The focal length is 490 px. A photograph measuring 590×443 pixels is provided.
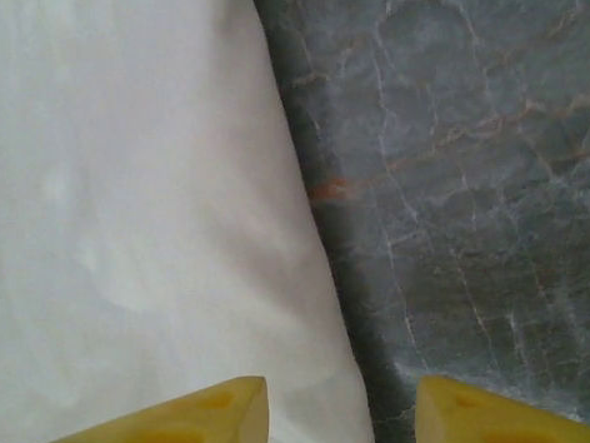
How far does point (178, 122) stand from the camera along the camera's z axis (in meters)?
0.14

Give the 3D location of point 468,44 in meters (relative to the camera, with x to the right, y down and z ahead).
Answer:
(0.042, -0.043, 0.113)

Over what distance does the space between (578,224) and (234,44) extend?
0.319 feet

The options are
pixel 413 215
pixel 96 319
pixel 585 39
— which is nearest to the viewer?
pixel 585 39

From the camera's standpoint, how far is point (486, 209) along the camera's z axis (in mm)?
115

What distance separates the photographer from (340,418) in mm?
131

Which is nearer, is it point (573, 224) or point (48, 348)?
point (573, 224)

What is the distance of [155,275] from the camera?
16.2cm

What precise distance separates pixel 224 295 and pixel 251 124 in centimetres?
5.1

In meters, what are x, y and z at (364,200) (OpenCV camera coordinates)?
(0.019, -0.006, 0.132)

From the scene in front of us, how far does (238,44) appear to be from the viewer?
0.434 ft

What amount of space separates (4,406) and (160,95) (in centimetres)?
16.1

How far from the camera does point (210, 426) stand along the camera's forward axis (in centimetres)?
7.2

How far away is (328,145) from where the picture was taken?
13.6 centimetres

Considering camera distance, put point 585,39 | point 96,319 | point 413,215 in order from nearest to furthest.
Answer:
point 585,39 < point 413,215 < point 96,319

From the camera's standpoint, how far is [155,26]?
0.14 meters

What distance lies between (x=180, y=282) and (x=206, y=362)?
1.02 inches

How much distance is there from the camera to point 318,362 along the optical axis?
0.436 ft

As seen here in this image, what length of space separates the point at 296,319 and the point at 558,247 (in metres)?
0.07

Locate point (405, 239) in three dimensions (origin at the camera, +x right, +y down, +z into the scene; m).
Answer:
(0.029, 0.005, 0.127)

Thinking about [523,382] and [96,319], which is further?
[96,319]

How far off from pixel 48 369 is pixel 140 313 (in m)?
0.06

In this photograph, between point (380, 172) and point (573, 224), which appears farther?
point (380, 172)
